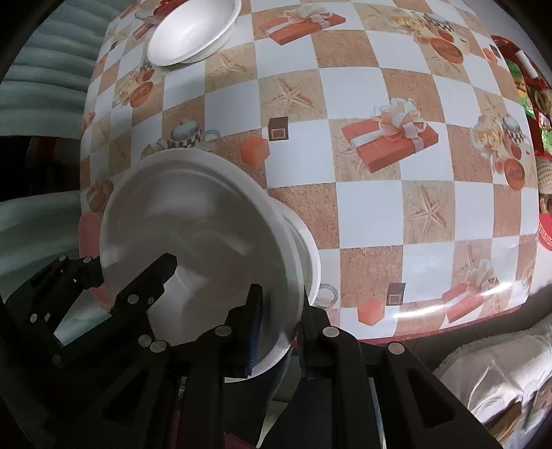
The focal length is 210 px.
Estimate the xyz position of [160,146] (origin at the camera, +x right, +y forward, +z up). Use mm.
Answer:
(-143, 218, 105)

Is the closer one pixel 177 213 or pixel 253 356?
pixel 253 356

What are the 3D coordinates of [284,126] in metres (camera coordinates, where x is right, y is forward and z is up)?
(0.008, 0.184, 0.101)

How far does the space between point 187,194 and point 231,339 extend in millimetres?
85

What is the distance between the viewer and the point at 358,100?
0.535ft

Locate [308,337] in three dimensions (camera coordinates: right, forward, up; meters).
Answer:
(0.012, 0.074, -0.041)

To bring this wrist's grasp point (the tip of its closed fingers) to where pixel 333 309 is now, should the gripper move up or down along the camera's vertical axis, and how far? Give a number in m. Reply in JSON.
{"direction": "down", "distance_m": 0.044}

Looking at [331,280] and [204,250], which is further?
[331,280]

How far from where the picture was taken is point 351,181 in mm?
181

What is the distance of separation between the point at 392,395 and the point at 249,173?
20.0 centimetres

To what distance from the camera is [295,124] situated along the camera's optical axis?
0.181 metres

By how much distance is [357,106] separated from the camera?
165 millimetres

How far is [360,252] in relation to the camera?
7.44 inches

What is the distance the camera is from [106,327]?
6.9cm

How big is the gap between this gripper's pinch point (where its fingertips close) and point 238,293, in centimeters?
3.6

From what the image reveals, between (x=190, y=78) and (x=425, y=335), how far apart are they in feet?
1.379

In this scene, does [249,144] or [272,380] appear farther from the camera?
[272,380]

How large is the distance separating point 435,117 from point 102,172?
46.2 cm

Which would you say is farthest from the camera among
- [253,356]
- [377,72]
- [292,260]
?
[377,72]

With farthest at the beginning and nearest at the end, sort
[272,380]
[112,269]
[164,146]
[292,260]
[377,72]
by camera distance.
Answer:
[272,380], [164,146], [377,72], [112,269], [292,260]

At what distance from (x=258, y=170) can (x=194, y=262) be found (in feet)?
0.344

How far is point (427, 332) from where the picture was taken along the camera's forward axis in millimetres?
181

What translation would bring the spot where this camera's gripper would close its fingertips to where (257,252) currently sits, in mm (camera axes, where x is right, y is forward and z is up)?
(-14, 9, 23)

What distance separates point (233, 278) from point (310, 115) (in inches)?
6.27

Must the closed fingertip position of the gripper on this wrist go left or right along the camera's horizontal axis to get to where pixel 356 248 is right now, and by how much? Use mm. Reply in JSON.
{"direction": "right", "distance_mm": 74}

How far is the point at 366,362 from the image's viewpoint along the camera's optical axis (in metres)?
0.061

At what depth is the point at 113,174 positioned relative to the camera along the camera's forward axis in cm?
24.5
